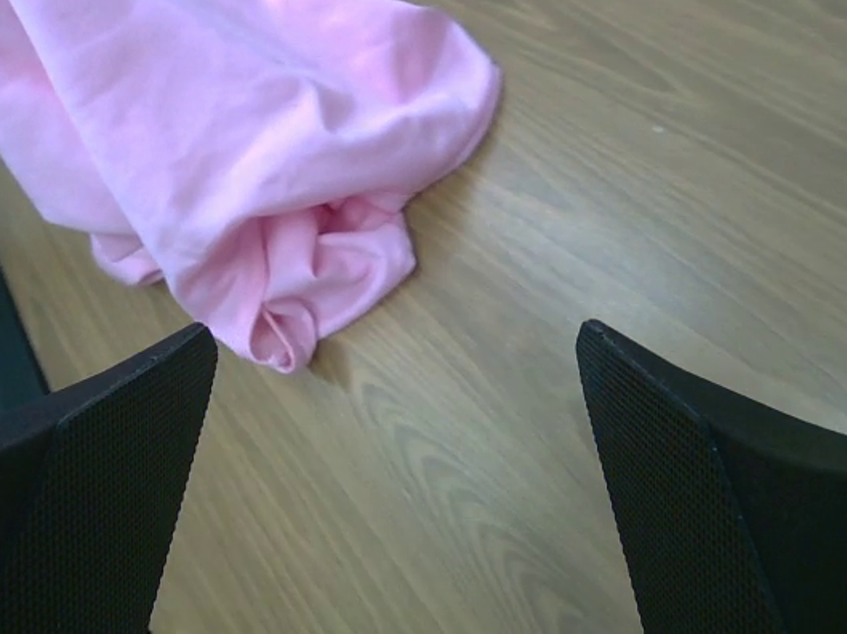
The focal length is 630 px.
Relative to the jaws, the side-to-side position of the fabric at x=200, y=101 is 4 in left.
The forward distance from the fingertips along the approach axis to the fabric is 6 in.
